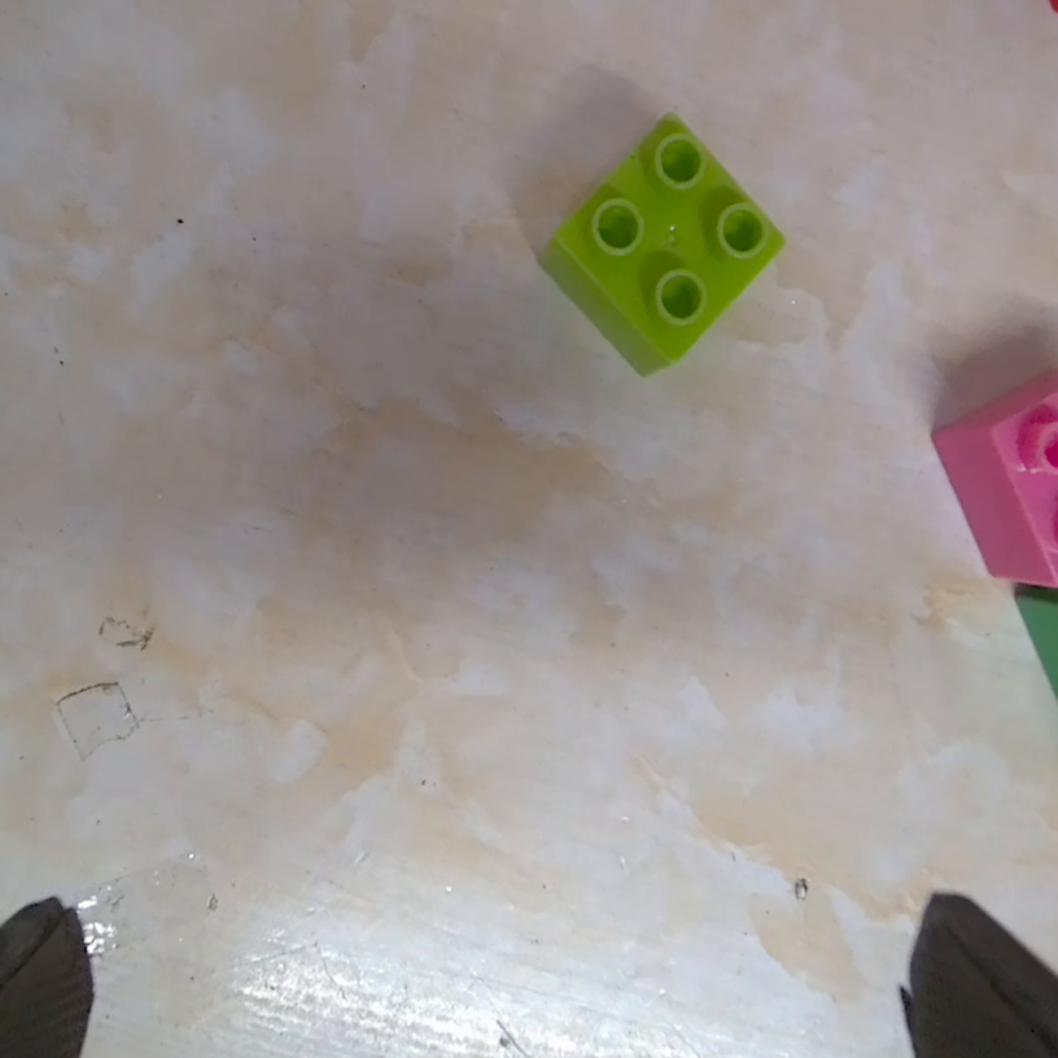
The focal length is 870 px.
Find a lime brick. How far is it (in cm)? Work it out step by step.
Pixel: (665, 244)
Opposite edges: (598, 187), (727, 310)
Size in the image = sqrt((727 - 598)**2 + (310 - 187)**2) = 178 px
True size ~ 3.1 cm
Depth = focal length * true size / size in the image = 870 * 3.1 / 178 = 15.2 cm
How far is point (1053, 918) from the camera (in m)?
0.18
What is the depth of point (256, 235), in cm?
16.9
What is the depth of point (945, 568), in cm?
18.2
